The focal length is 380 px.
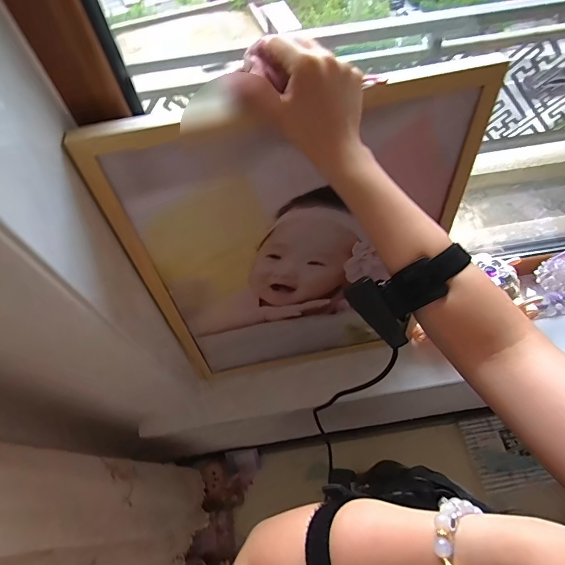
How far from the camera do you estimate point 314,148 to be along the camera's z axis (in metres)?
0.336

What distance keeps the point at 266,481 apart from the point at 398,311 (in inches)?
44.69

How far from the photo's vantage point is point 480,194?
1891 millimetres

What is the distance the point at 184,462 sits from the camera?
1231 mm

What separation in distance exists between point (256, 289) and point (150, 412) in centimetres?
31.8

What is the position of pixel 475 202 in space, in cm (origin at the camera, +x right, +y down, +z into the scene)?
(98.9, -40.8, 193.1)

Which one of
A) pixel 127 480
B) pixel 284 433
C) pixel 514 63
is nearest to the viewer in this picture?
pixel 127 480

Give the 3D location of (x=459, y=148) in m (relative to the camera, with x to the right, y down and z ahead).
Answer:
(0.205, -0.155, 0.439)

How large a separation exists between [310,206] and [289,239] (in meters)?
0.072

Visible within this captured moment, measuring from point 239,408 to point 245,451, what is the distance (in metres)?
0.580

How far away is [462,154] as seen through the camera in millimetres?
445

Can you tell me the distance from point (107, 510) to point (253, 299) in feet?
1.253

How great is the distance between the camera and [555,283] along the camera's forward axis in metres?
0.727

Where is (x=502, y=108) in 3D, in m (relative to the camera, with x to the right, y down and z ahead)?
(0.964, -0.763, 1.659)

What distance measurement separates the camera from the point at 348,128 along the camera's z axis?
0.332m

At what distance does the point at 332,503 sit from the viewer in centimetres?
24.6

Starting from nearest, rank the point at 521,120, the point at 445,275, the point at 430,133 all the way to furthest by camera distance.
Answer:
the point at 445,275
the point at 430,133
the point at 521,120

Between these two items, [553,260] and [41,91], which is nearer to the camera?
[41,91]

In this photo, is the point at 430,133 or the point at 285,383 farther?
the point at 285,383

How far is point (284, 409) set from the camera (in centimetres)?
79.8

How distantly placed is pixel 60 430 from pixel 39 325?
0.506 meters

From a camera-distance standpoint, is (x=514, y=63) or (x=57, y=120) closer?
(x=57, y=120)

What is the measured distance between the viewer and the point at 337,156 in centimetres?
33.4
